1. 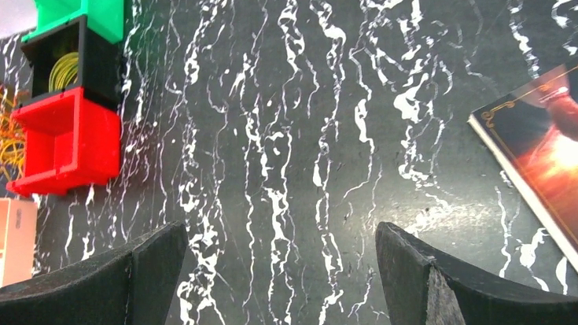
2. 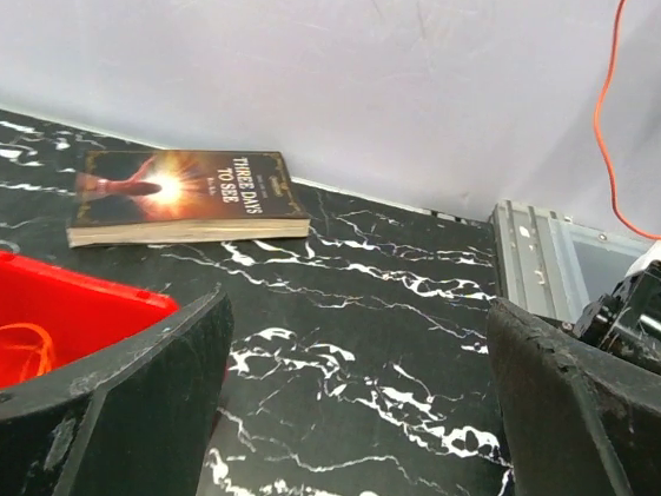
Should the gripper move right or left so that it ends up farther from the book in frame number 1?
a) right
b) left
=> b
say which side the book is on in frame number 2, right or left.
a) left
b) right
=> a
